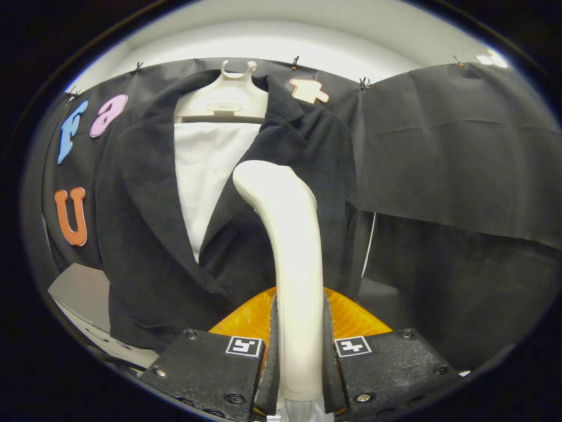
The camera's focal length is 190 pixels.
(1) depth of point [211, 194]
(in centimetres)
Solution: approx. 20.5 centimetres
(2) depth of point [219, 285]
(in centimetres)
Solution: approx. 19.5 centimetres
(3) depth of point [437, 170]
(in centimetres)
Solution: approx. 40.8 centimetres
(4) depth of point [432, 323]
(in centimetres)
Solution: approx. 40.0 centimetres
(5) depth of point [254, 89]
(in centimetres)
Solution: approx. 22.6 centimetres
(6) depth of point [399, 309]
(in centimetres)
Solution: approx. 59.3 centimetres
